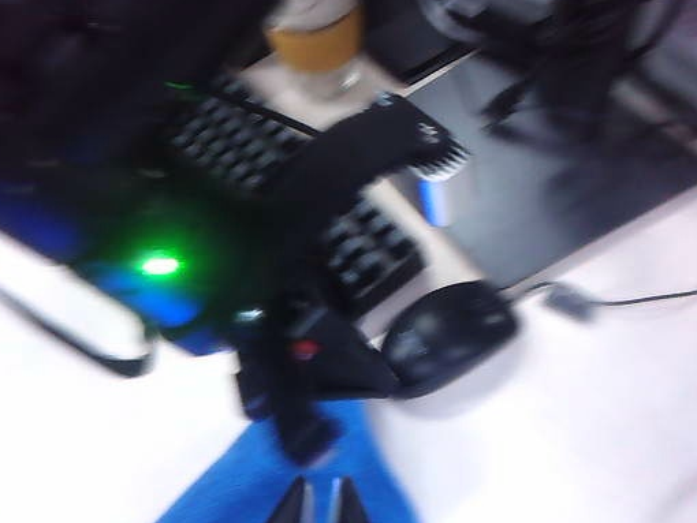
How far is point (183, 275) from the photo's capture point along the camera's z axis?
20.9cm

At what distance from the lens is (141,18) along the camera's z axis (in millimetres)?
168

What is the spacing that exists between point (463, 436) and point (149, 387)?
230 mm

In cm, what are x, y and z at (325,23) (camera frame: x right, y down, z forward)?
(-2.0, -20.9, 54.3)

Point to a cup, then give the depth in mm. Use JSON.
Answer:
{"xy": [310, 19], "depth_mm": 534}

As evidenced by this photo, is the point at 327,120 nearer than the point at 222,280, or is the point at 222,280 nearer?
the point at 222,280

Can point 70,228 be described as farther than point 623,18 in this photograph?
No

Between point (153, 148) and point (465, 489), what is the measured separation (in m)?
0.29

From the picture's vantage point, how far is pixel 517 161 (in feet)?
1.74

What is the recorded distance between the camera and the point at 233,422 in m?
0.44

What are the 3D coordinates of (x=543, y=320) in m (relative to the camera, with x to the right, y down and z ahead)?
(0.143, 0.043, 0.453)

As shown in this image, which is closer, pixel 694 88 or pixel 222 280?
pixel 222 280

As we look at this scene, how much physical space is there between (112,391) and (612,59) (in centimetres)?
45.7

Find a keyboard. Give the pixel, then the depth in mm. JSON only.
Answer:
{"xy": [226, 138], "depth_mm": 563}

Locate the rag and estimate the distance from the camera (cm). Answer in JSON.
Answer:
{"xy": [237, 511], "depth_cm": 37.6}

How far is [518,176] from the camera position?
1.714 feet

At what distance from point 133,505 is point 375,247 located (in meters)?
0.24

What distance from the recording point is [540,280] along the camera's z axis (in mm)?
471

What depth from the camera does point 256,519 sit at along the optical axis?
379 mm

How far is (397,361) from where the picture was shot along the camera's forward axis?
419mm
